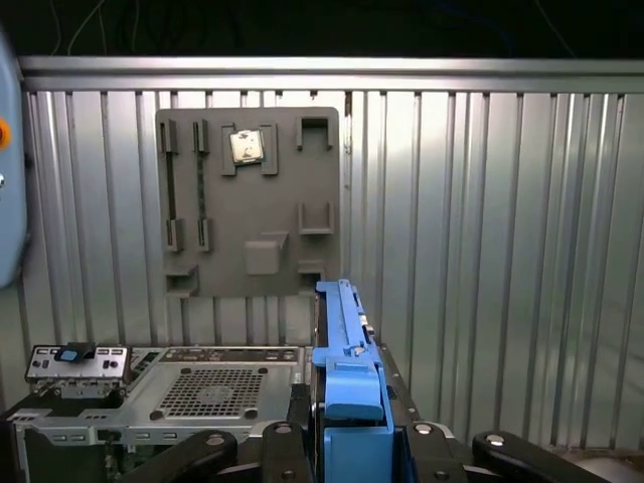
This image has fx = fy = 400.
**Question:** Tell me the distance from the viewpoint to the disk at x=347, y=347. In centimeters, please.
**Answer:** ~15.5 centimetres

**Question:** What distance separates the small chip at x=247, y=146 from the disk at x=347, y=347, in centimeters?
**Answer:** ~33.6 centimetres

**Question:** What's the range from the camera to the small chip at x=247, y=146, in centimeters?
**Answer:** ~44.0 centimetres

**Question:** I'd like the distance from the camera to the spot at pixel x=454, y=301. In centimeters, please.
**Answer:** ~49.3 centimetres

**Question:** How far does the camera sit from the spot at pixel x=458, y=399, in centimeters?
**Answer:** ~51.3 centimetres

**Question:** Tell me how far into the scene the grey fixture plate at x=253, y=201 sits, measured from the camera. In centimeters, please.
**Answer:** ~46.1 centimetres

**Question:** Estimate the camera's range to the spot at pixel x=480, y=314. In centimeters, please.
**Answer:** ~49.7 centimetres

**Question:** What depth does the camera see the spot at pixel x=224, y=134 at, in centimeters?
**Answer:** ~44.2 centimetres

